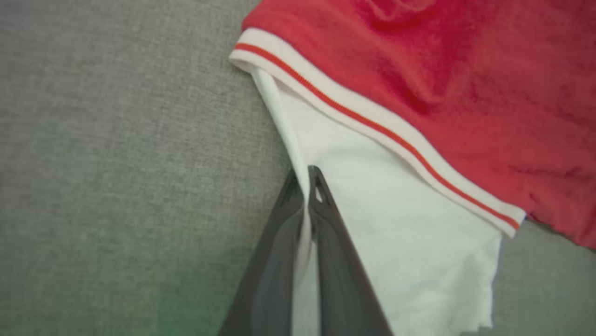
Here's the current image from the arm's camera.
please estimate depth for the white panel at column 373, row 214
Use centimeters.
Roughly 10.5 centimeters
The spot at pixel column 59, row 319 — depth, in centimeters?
Roughly 6.3 centimeters
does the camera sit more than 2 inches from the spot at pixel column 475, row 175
Yes
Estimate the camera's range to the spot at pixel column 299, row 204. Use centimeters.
Roughly 8.2 centimeters
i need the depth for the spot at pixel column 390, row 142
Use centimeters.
Roughly 11.2 centimeters
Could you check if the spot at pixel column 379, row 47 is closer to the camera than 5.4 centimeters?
No
